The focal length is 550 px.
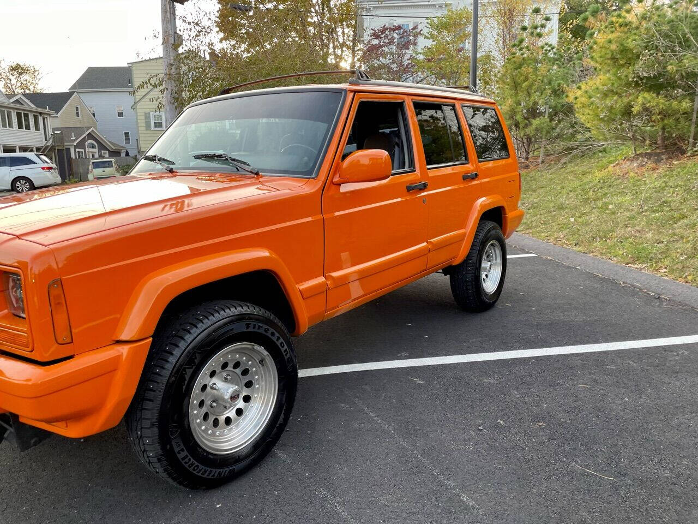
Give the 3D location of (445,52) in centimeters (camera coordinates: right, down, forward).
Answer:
(426, -928, 2455)

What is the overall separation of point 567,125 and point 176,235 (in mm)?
14852

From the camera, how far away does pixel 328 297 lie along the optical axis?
3.26 meters

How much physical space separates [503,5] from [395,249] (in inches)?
756

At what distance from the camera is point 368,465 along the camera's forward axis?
9.36 feet

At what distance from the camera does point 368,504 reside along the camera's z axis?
101 inches

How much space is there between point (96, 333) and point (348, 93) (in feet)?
6.81

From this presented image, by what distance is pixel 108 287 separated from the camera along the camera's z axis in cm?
221

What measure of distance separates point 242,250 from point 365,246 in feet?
3.40

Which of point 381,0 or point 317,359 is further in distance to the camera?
point 381,0

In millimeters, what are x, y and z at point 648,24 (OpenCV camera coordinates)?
(5428, -4292, 10047)

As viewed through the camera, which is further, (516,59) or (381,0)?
(381,0)

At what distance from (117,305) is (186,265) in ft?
1.11

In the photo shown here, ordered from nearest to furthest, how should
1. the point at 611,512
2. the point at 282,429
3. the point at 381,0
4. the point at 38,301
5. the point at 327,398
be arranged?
the point at 38,301 < the point at 611,512 < the point at 282,429 < the point at 327,398 < the point at 381,0

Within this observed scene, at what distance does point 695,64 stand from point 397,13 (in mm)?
25697

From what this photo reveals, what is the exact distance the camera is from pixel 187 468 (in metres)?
2.50

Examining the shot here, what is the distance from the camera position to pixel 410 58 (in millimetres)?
24703

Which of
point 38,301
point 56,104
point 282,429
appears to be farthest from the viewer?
point 56,104

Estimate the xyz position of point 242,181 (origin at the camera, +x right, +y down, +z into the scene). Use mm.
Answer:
(-593, -450, 3100)

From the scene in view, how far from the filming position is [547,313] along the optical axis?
17.3 ft

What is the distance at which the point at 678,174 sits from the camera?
9.75 metres

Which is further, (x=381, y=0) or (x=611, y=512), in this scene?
(x=381, y=0)

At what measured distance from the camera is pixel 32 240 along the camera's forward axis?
2121mm
